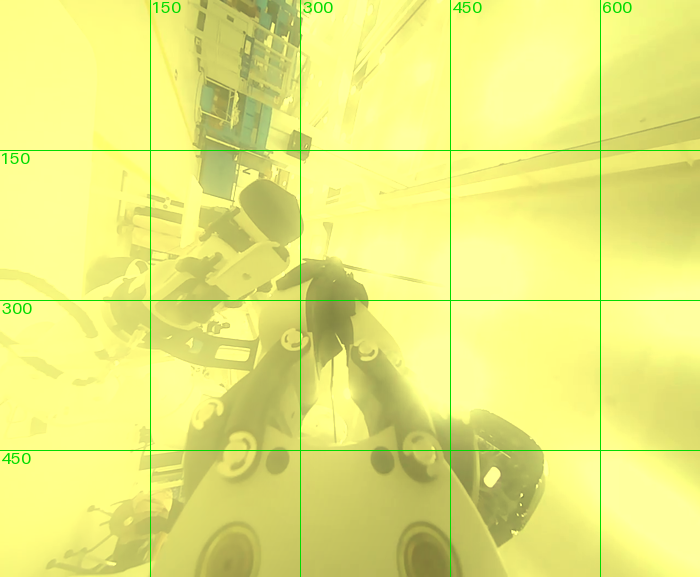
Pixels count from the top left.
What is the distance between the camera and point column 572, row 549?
11.3 ft

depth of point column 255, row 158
21.9 ft

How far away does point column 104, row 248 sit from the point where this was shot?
7.1 ft

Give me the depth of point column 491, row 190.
18.4 ft

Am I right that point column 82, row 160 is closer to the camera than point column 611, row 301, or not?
yep

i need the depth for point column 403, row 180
25.0 ft

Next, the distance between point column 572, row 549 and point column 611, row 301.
11.7 ft

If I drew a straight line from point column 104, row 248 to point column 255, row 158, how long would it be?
18.1 ft

